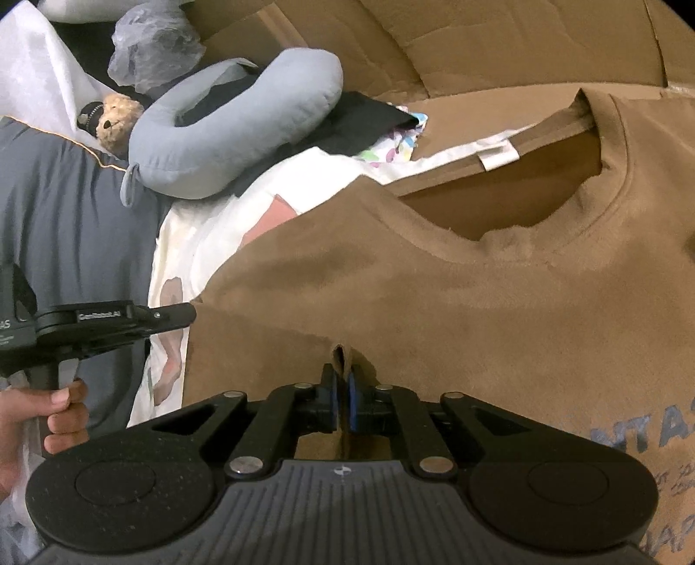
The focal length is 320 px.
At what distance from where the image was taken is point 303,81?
27.9cm

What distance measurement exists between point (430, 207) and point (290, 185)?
120mm

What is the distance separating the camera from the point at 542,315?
12.4cm

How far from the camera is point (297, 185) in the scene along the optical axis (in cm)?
25.6

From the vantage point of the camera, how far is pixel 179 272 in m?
0.34

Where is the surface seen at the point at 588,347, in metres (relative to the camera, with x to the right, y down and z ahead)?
(0.102, 0.026, 0.104)

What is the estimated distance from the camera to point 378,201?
21.7 cm

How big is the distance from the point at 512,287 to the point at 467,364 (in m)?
0.04

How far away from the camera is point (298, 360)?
7.69 inches

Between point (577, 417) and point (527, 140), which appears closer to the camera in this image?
point (577, 417)

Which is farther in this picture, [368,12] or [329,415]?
[368,12]

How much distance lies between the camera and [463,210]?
0.18m

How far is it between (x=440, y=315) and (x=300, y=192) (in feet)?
0.51

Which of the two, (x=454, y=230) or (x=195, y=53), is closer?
(x=454, y=230)

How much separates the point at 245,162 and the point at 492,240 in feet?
0.80

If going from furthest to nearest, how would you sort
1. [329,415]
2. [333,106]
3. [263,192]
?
1. [333,106]
2. [263,192]
3. [329,415]

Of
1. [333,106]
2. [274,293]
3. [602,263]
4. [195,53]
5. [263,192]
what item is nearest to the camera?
[602,263]

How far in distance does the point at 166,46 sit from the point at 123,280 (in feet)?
1.15

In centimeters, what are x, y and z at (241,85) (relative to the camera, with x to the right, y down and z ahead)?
(-13.5, -26.3, 34.7)

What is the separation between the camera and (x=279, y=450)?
0.204 feet

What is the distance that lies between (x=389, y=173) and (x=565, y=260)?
0.559ft

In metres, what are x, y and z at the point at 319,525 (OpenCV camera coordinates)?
(-0.004, 0.037, 0.039)

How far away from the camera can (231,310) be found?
0.796ft
